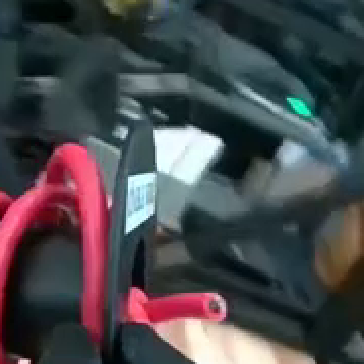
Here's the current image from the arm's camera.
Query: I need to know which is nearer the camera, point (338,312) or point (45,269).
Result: point (45,269)
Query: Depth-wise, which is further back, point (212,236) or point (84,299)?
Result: point (212,236)
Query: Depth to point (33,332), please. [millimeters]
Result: ~112 millimeters
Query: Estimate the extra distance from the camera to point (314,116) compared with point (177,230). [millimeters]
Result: ~423 millimeters
